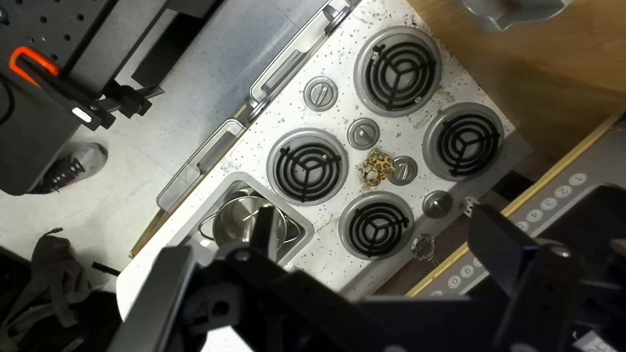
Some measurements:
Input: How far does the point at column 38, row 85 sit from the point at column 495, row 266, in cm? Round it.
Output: roughly 43cm
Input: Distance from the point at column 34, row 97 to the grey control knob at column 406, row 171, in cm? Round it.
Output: roughly 51cm
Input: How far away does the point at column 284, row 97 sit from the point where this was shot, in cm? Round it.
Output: roughly 54cm
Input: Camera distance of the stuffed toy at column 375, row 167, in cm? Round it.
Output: roughly 60cm
